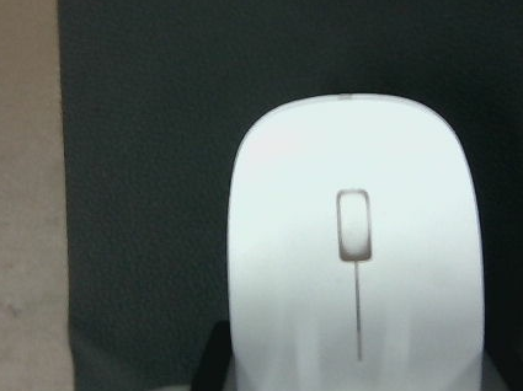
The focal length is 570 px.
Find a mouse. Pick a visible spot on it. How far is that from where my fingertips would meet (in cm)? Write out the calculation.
Where the fingertips would meet: at (352, 350), depth ≈ 16.0 cm
Mouse: at (355, 256), depth ≈ 13.4 cm
Ahead = object depth - fingertip depth = 13.4 - 16.0 = -2.6 cm
Right of the fingertips ≈ -0.1 cm
Down from the fingertips ≈ -3.2 cm
Distance = √(ahead² + right² + down²) = √((-2.6)² + (-0.1)² + (-3.2)²) = 4.1 cm
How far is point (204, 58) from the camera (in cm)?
16.1
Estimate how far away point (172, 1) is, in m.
0.16
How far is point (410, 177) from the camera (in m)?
0.13
